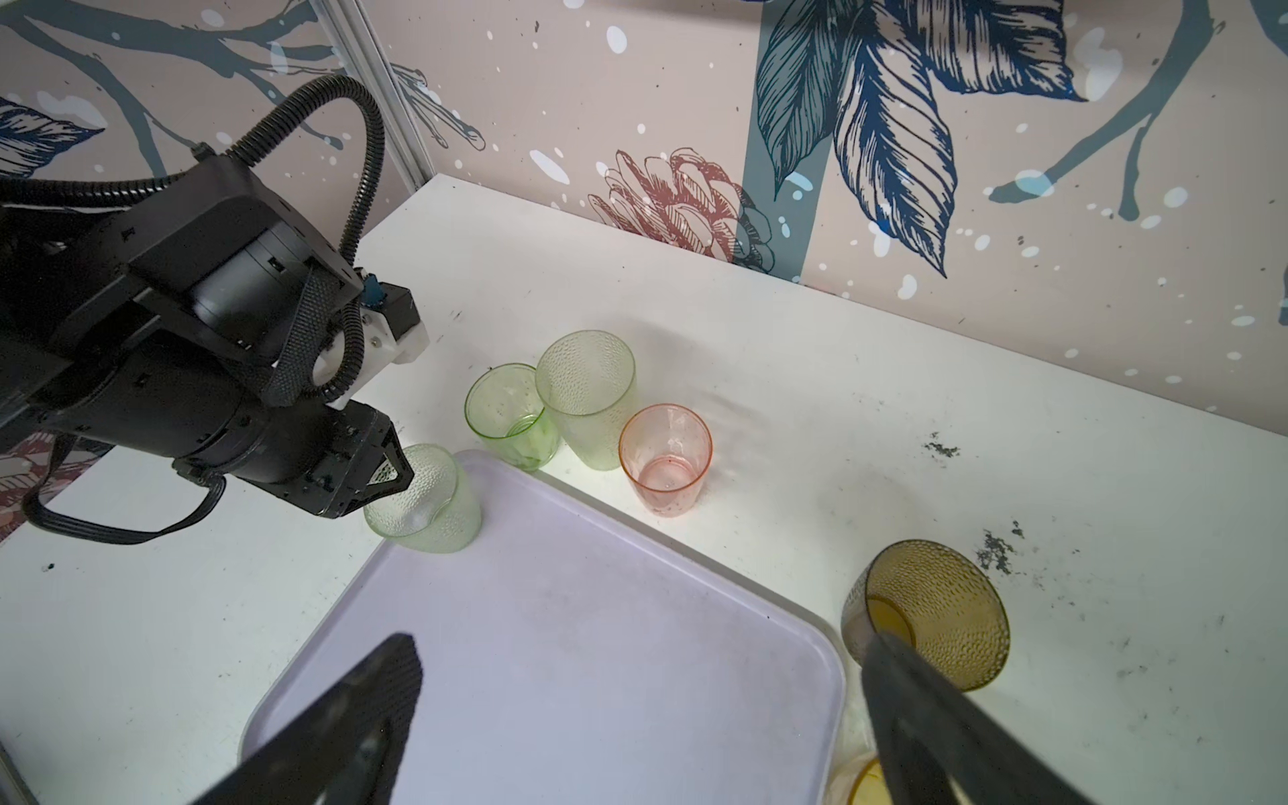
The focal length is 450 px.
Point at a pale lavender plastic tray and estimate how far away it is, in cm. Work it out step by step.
Pixel: (619, 680)
Edges: (340, 597), (832, 747)
Span in pixels = sqrt((832 - 340)^2 + (747 - 597)^2) = 514 px
Actual span: about 39.6 cm
Distance from the camera = focal length * actual span / span in pixels = 450 * 39.6 / 514 = 34.7 cm
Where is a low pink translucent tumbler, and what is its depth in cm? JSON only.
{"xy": [664, 445], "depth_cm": 41.4}
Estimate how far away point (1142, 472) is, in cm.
38.9
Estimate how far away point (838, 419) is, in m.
0.440
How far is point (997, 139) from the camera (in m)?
0.372
